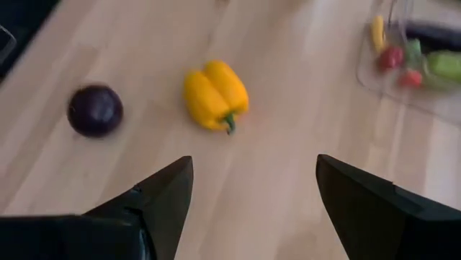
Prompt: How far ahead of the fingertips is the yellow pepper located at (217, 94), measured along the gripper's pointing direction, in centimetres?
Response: 17.4 cm

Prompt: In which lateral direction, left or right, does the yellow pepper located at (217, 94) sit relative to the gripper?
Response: left

